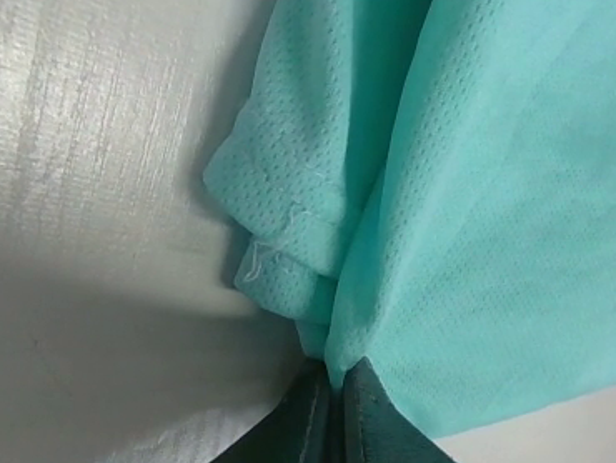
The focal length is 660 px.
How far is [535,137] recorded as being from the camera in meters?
0.154

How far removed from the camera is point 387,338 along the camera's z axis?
5.53 inches

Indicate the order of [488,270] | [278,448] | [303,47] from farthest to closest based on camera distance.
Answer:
[488,270] > [303,47] > [278,448]

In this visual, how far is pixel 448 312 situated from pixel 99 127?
89 mm

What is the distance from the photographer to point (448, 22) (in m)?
0.118

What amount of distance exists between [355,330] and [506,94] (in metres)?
0.061

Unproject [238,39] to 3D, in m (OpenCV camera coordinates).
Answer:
(-0.011, -0.030, 0.106)

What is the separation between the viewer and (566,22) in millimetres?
149

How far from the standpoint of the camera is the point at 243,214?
111 millimetres

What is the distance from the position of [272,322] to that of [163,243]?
0.105 ft

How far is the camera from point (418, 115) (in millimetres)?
121

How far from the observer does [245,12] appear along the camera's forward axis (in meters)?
0.105

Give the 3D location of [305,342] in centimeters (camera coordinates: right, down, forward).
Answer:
(0.0, 2.3, 13.2)

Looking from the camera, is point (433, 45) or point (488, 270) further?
point (488, 270)

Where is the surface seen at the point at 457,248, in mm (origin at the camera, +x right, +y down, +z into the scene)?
(34, 4, 146)

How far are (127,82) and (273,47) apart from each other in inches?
0.99

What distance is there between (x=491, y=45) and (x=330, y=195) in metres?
0.040

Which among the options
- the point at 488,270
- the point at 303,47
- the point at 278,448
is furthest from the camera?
the point at 488,270

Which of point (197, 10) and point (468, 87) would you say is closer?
point (197, 10)

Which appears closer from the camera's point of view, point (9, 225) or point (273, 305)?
point (9, 225)

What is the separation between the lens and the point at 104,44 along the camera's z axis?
9.3 cm

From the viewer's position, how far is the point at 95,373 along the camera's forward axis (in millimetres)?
107

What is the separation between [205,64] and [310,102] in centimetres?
1.8
